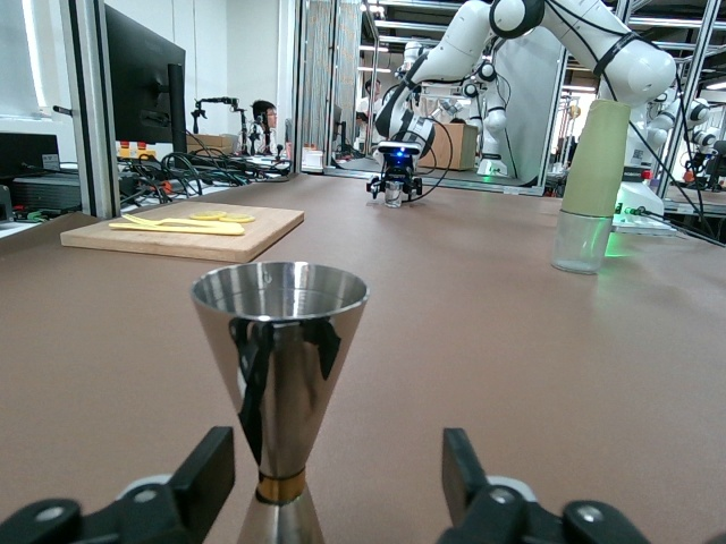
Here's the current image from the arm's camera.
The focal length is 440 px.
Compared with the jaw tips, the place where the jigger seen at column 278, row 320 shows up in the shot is higher.
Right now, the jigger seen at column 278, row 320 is 3 inches from the gripper tips.
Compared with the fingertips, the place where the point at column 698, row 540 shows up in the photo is lower.
